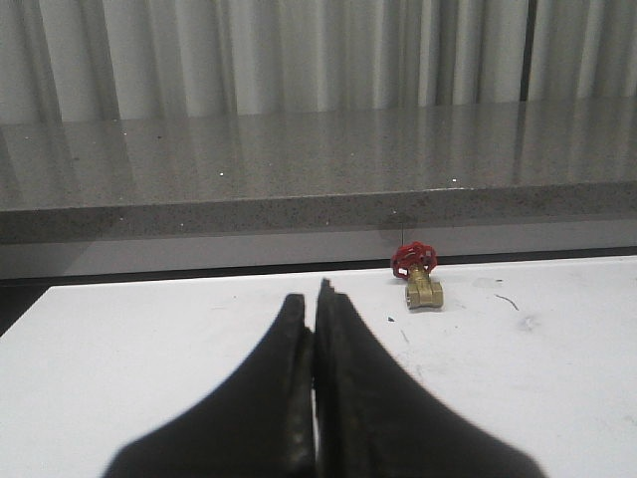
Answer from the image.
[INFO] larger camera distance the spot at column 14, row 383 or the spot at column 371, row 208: The spot at column 371, row 208
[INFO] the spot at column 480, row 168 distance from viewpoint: 0.624 metres
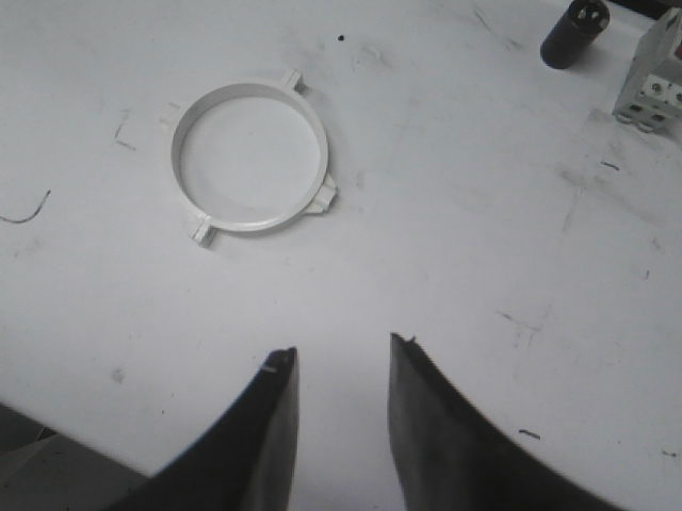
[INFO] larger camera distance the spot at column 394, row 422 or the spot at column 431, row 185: The spot at column 431, row 185
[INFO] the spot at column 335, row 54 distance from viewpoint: 0.424 metres
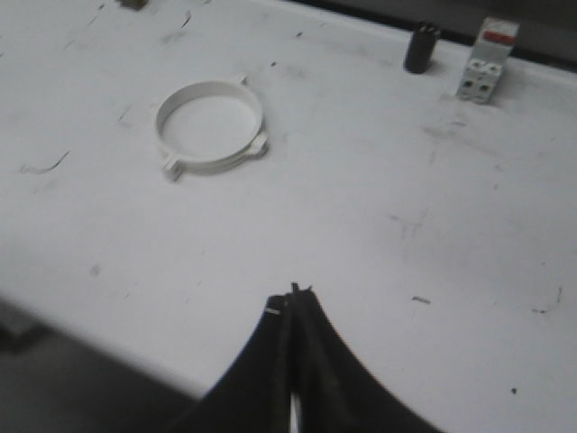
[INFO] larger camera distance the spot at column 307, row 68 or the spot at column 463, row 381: The spot at column 307, row 68
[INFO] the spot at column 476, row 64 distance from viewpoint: 0.484 metres
